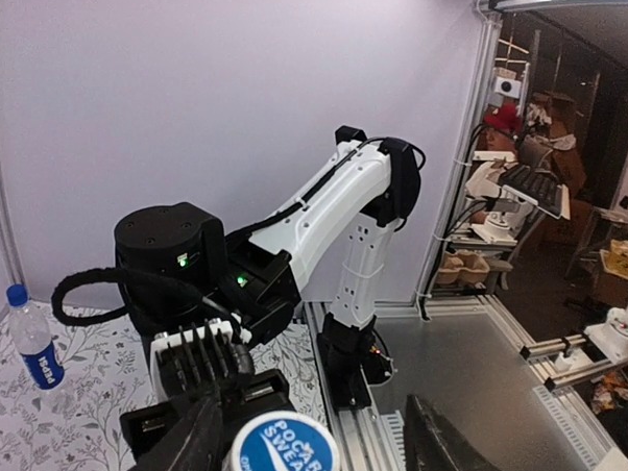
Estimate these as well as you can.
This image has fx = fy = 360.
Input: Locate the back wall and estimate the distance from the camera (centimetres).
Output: (190, 112), 60.6 centimeters
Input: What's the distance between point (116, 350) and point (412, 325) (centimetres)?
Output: Somewhere around 65.1 centimeters.
